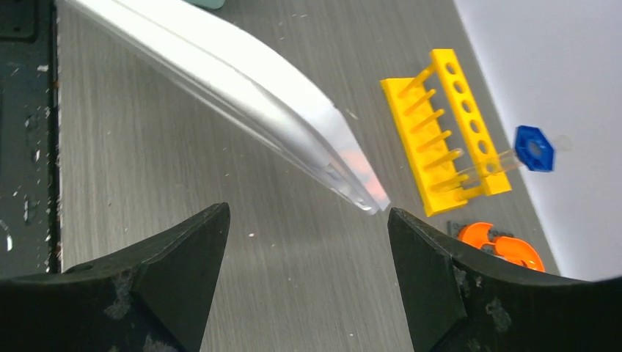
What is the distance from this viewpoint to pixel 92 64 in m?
0.38

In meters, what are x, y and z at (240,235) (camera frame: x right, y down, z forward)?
(-0.087, 0.070, 0.378)

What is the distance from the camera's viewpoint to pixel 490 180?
42.2 centimetres

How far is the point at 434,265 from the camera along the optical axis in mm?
92

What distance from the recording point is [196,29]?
142mm

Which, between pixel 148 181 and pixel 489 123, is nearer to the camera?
pixel 148 181

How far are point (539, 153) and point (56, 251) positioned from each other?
508 millimetres

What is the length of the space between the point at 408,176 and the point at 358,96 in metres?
0.15

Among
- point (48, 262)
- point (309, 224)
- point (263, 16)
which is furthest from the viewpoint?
point (263, 16)

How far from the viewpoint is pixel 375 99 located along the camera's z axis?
1.701 ft

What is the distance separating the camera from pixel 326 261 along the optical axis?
40.5 cm

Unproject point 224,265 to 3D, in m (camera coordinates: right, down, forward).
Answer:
(-0.101, 0.101, 0.362)

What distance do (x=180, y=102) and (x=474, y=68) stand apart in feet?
1.84

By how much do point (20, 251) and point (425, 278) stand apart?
0.38 metres

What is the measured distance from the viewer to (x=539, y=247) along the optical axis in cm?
54.5

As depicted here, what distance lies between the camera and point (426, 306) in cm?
9.9

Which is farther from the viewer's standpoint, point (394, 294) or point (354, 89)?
point (354, 89)

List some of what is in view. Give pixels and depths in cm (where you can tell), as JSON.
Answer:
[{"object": "thin clear rod", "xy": [505, 163]}, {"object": "rack", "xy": [447, 132], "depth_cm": 43.9}]
